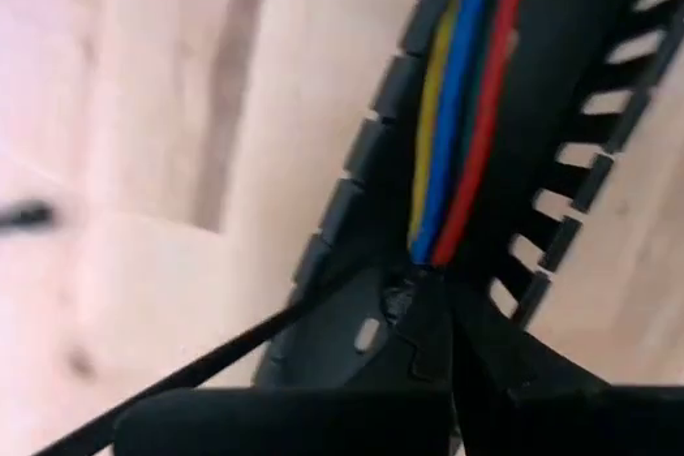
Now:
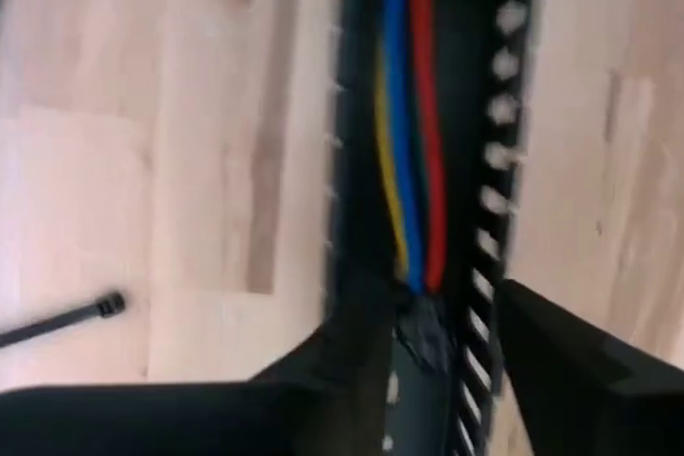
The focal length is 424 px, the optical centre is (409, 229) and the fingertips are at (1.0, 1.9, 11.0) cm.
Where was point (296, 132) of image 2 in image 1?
[270, 39]
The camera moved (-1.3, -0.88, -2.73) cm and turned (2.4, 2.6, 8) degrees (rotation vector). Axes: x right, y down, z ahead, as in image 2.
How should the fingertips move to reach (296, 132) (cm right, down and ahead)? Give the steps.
In image 1: (270, 39)
Lens distortion: small
Corrected for the turn = (270, 39) rotated by (-2.4, -2.6, -8) degrees = (227, 79)
Shift in x = 227 - 296 = -69 px
Pixels from centre = 227 - 409 = -182 px
Depth = (focal length * move right - pixels from centre * move ahead) / shift = (424 * (-1.3) - (-182) * (-2.73)) / (-69) = (-551.2 - 496.86) / (-69) = -1048.06 / (-69) = 15.2 cm
Right of the camera = (x - centre x) * depth / focal length = (296 - 409) * 15.2 / 424 = -4.1 cm
Down from the camera = (y - centre y) * depth / focal length = (132 - 229) * 15.2 / 424 = -3.5 cm
From the fingertips = (right, down, depth) - fingertips = (-4.1, -3.5, 15.2) - (1.0, 1.9, 11.0) = (-5.1, -5.4, 4.2) cm
Would the fingertips close on that exact spot? no
